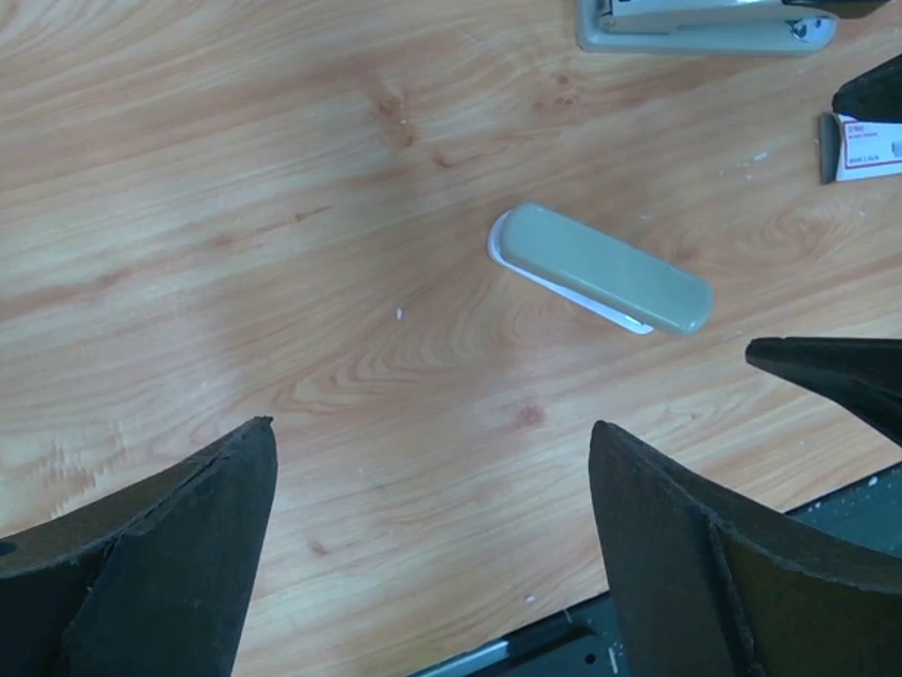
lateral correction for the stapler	right
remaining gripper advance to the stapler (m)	0.270
